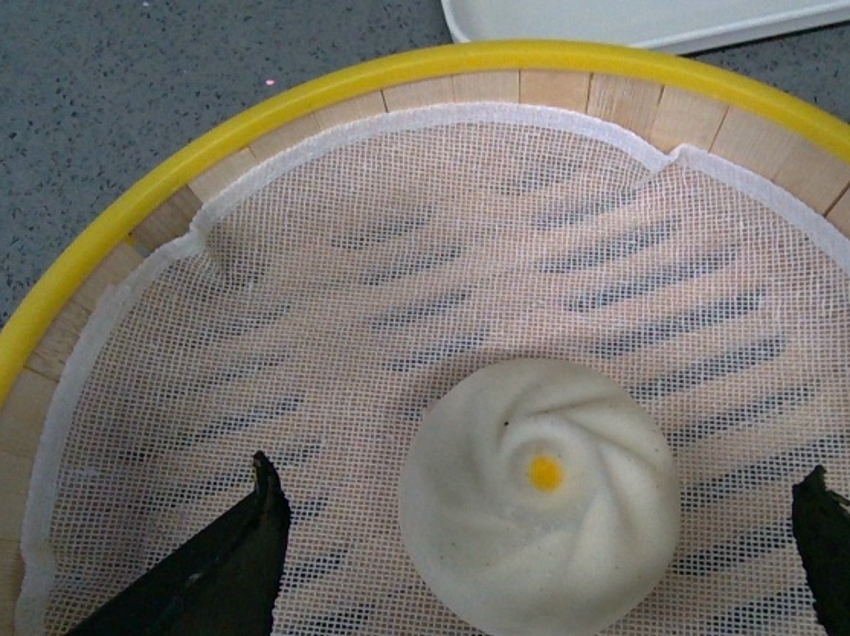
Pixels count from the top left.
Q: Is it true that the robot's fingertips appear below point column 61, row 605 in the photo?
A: no
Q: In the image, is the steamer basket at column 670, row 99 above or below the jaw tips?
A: above
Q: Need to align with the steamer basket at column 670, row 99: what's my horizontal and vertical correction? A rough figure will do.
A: 37 mm right and 54 mm up
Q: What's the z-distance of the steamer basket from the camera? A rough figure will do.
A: 144 mm
